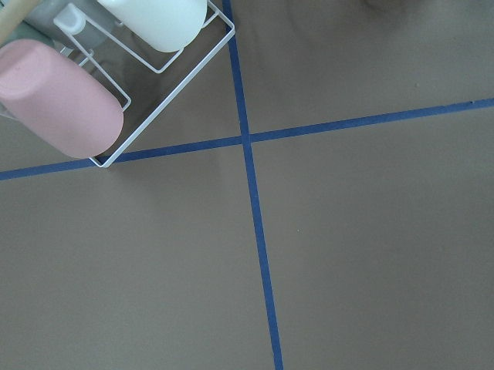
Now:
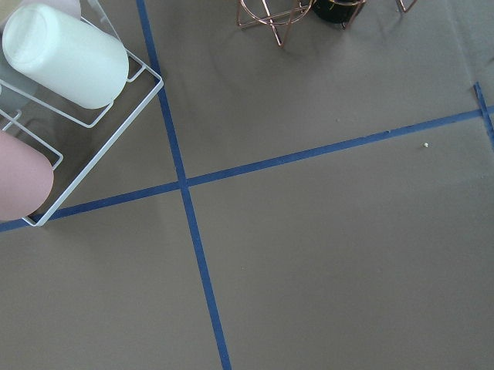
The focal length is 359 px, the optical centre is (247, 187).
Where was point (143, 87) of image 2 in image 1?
[214, 35]
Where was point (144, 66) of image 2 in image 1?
[217, 12]
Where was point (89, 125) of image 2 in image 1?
[158, 70]
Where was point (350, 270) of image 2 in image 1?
[410, 245]
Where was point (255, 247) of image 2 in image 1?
[313, 211]
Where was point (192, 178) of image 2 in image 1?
[255, 134]
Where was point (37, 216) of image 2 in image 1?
[103, 158]
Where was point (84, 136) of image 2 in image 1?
[152, 82]
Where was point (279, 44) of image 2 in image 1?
out of view
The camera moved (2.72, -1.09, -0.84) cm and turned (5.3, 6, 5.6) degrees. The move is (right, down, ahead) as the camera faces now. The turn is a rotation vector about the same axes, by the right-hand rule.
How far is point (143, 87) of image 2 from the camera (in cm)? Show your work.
Same point in image 1: (214, 35)
Lens distortion: small
Without the rotation = (214, 35) rotated by (-5.3, -6, -5.6) degrees = (164, 76)
Shift in x = 164 - 143 = 21 px
Pixels from centre = 164 - 247 = -83 px
Depth = (focal length · move right - pixels from centre · move ahead) / shift = (359 · 2.72 - (-83) · (-0.84)) / 21 = (976.48 - 69.72) / 21 = 906.76 / 21 = 43.2 cm
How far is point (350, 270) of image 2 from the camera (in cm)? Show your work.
Same point in image 1: (410, 245)
Lens distortion: small
Without the rotation = (410, 245) rotated by (-5.3, -6, -5.6) degrees = (375, 262)
Shift in x = 375 - 350 = 25 px
Pixels from centre = 375 - 247 = 128 px
Depth = (focal length · move right - pixels from centre · move ahead) / shift = (359 · 2.72 - 128 · (-0.84)) / 25 = (976.48 - (-107.52)) / 25 = 1084 / 25 = 43.4 cm
